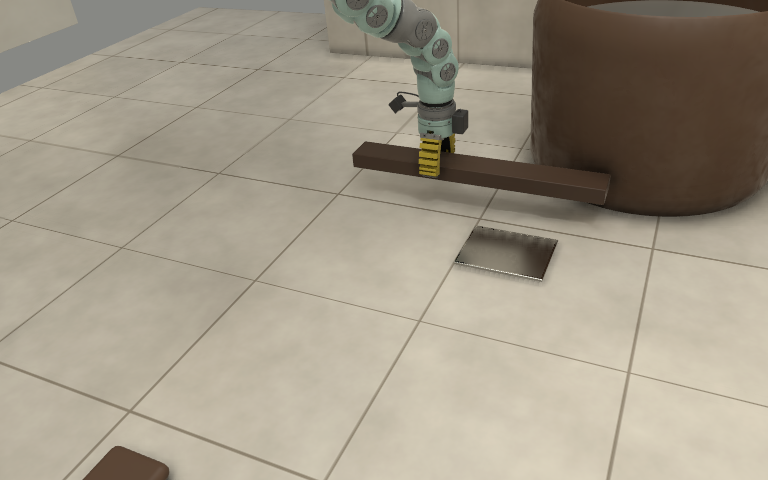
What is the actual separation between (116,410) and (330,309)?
0.33 meters

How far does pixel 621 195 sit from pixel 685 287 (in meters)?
0.22

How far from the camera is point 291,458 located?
778 millimetres

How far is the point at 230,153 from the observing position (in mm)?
1494

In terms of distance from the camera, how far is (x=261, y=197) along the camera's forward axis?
1312 millimetres

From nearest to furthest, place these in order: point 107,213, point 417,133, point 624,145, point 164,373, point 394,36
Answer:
point 164,373, point 394,36, point 624,145, point 107,213, point 417,133

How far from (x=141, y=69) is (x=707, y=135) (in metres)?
1.70

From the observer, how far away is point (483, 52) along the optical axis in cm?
183.5

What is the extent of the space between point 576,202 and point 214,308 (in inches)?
27.01

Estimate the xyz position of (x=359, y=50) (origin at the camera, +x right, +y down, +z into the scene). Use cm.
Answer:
(-7.7, -59.4, 200.0)

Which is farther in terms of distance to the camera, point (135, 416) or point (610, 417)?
point (135, 416)

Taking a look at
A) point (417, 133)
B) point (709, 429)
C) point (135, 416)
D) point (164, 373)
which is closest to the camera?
point (709, 429)

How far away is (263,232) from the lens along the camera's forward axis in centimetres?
120.2

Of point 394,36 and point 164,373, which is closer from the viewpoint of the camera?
point 164,373

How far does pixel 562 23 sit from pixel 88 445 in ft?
3.15

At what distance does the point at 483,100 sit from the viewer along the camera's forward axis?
1.64 metres

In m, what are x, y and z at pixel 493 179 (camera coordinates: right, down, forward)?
(0.198, -0.109, 1.154)

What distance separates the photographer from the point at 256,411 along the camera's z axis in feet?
2.77

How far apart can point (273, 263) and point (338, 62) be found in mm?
1035

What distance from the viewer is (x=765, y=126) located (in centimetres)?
105.5

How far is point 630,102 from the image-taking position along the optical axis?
103.9 centimetres

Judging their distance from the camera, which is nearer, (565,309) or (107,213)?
(565,309)

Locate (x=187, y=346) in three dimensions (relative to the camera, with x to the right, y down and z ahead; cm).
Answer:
(-29.5, 16.0, 95.7)
